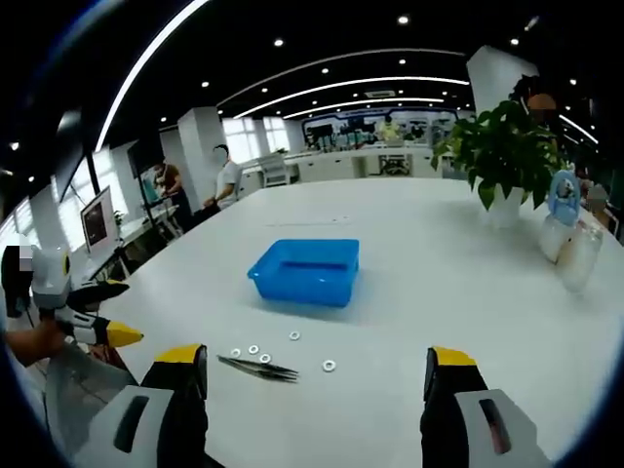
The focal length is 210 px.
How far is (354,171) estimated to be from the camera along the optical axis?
8.368 ft

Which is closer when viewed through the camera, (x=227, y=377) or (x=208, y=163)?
(x=227, y=377)

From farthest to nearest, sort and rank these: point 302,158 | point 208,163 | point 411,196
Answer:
1. point 208,163
2. point 302,158
3. point 411,196

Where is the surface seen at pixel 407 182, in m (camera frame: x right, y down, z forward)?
(0.428, -0.303, 0.856)

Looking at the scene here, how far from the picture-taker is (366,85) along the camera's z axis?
366.2 centimetres

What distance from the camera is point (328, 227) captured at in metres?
0.558

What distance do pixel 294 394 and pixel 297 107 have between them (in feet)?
20.411

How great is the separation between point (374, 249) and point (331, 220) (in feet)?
0.680

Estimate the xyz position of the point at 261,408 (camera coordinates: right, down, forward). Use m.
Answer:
(-0.060, 0.181, 0.176)

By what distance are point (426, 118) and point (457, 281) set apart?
227.87 inches

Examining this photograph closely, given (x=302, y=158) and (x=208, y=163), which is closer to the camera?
(x=302, y=158)

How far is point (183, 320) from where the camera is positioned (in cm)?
31.9

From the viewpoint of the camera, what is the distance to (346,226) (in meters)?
0.543

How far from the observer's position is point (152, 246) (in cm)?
195.9

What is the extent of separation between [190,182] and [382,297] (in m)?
4.480

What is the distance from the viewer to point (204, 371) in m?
0.080

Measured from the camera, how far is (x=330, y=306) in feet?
1.007
